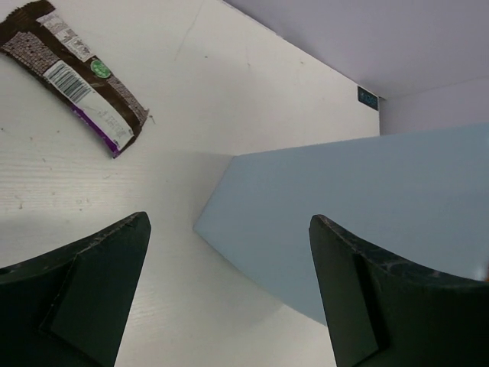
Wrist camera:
Input: Is the dark brown foil bar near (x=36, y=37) less than 9.9 cm from where the fingers end? Format: JSON
Output: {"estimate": false}
